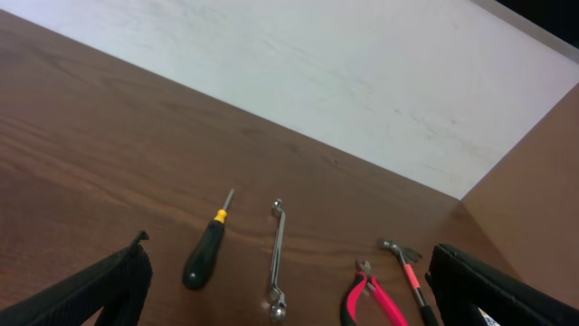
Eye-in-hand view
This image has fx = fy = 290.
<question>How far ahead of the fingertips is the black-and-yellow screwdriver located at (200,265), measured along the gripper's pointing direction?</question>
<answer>Around 12.1 cm to go.</answer>
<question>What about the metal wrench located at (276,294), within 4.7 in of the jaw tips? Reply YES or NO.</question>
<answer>NO</answer>
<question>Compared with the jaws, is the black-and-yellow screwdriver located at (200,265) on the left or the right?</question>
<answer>That's left.</answer>
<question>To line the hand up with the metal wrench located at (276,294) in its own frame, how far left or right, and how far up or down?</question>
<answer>To line the gripper up with the metal wrench located at (276,294) in its own frame, it should move 1.1 cm to the left and 15.8 cm down.</answer>
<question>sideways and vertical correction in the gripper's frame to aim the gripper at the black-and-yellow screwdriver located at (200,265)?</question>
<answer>Move 7.6 cm to the left and 11.6 cm down.</answer>
